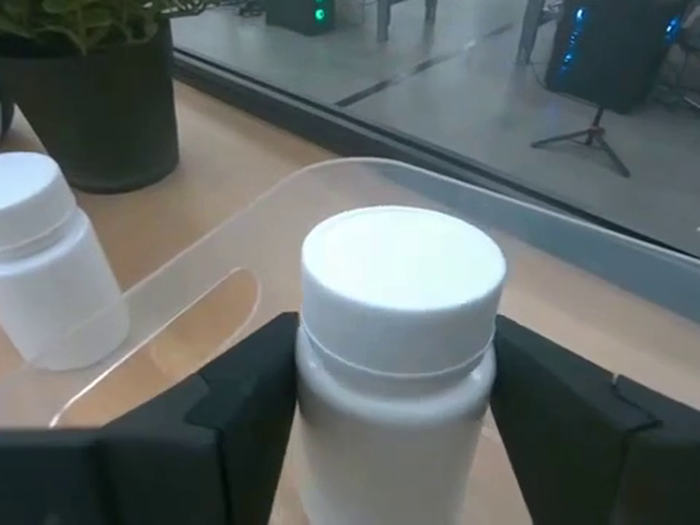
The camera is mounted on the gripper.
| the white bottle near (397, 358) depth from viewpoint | 8cm |
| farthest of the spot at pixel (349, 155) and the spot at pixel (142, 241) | the spot at pixel (349, 155) |
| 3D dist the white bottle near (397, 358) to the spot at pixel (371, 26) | 347cm |
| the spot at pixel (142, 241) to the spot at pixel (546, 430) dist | 21cm |
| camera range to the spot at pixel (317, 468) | 10cm |
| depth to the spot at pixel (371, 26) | 315cm |
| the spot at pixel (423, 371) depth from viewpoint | 8cm |
